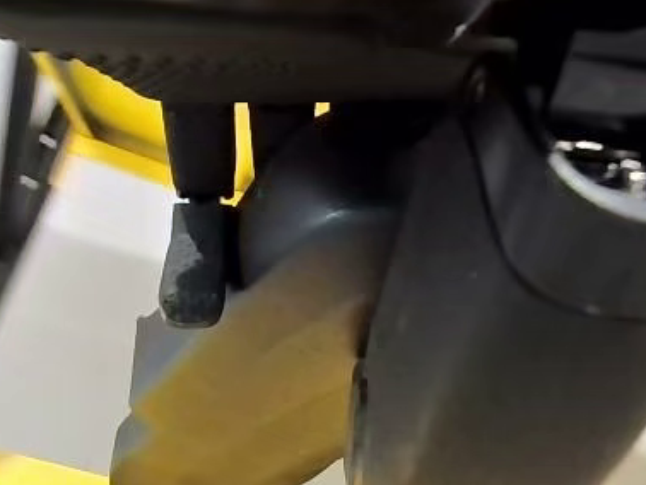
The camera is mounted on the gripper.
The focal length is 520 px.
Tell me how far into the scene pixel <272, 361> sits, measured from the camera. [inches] 4.6
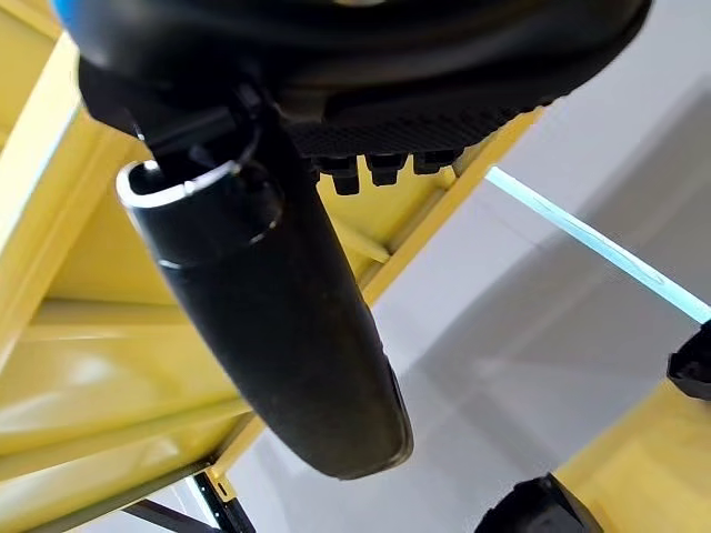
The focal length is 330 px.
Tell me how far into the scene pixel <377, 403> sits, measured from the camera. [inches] 3.0
